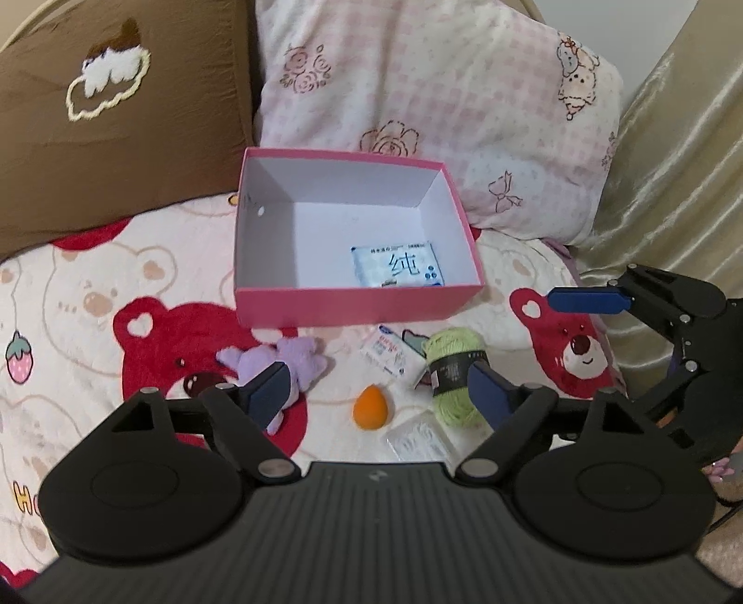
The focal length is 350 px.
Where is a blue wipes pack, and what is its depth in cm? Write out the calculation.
Position in the image: (397, 271)
Edges: (354, 269), (438, 263)
Size in pixels = √((438 - 354)² + (269 - 263)²) = 84 px
True size ≈ 12.4 cm
Depth = focal length · true size / size in pixels = 350 · 12.4 / 84 = 51.7 cm
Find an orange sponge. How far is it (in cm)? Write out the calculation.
Position in the image: (372, 408)
Edges: (353, 407), (387, 407)
Size in pixels = 387 - 353 = 34 px
True size ≈ 4.0 cm
Depth = focal length · true size / size in pixels = 350 · 4.0 / 34 = 41.2 cm
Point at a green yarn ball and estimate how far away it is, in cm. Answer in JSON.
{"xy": [453, 371], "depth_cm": 40.0}
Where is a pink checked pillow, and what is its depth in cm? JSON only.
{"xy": [436, 102], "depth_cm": 44.7}
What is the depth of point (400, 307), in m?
0.42
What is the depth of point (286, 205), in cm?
50.7
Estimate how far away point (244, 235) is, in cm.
46.2
